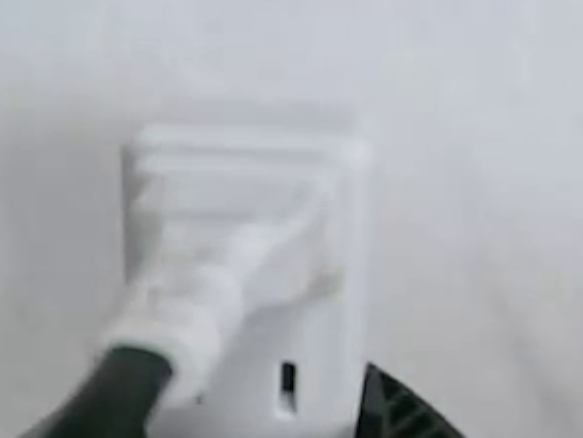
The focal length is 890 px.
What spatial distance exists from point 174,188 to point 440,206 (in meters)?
0.063

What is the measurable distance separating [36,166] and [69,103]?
13 mm

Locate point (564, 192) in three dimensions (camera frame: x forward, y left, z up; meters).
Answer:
(0.155, -0.045, 0.004)

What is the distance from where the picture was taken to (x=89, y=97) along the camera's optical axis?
0.160m

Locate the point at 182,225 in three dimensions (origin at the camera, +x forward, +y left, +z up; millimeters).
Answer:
(108, 13, -1)

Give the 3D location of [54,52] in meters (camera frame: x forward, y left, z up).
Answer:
(0.160, 0.043, 0.030)

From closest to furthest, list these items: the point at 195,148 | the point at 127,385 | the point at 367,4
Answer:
the point at 127,385 < the point at 195,148 < the point at 367,4

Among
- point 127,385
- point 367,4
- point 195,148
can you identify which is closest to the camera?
point 127,385

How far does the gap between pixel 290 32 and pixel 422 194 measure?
1.42 inches

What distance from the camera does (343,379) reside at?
0.121 metres

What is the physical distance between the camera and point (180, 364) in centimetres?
9.2

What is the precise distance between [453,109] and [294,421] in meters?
0.064

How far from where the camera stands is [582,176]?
6.09 inches

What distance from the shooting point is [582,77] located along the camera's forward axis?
0.503 ft

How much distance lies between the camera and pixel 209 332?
9.5cm

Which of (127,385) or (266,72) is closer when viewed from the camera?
(127,385)

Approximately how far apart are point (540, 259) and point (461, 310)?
0.62 inches

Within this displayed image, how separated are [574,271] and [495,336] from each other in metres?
0.017

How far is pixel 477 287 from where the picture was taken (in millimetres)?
159

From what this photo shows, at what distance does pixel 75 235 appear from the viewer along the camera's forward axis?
6.44 inches

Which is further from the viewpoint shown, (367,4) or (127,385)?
(367,4)

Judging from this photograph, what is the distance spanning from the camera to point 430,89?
0.156 meters
